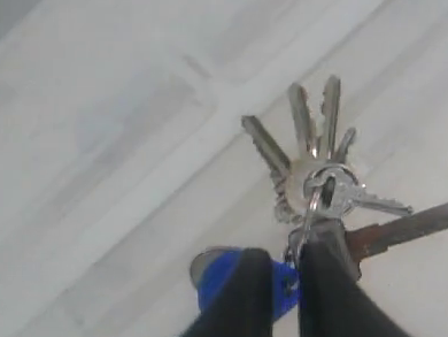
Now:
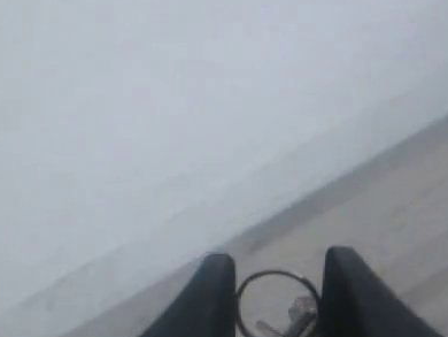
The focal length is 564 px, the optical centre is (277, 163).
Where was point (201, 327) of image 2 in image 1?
on the gripper
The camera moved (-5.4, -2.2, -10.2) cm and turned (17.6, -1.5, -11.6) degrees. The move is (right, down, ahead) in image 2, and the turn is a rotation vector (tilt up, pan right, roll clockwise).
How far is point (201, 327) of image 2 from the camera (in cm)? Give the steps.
Match in image 1: it moves with the camera, so can't triangulate
Depth by eye ≈ 8.7 cm
